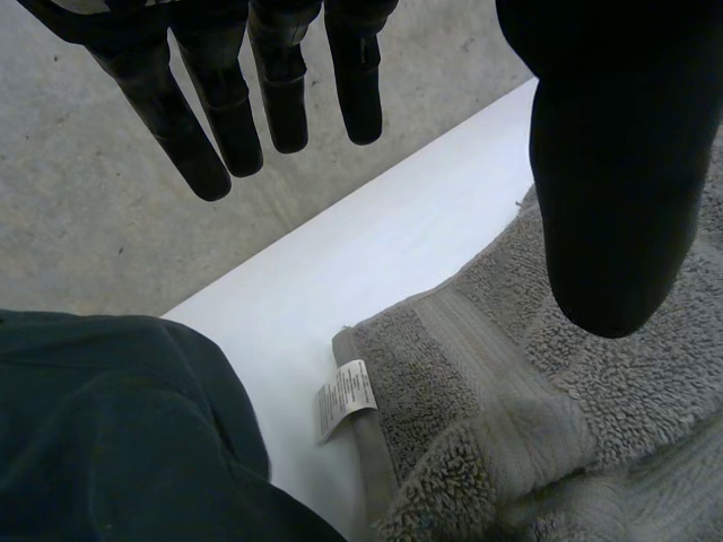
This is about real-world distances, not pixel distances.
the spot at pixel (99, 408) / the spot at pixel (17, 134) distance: 0.454 meters
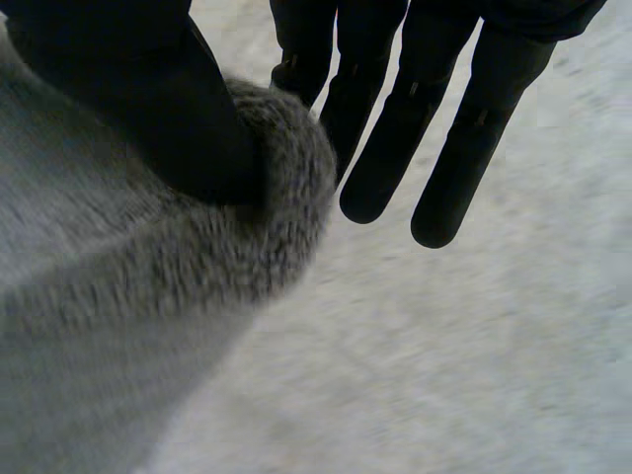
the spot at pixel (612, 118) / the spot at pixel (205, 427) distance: 0.718 meters
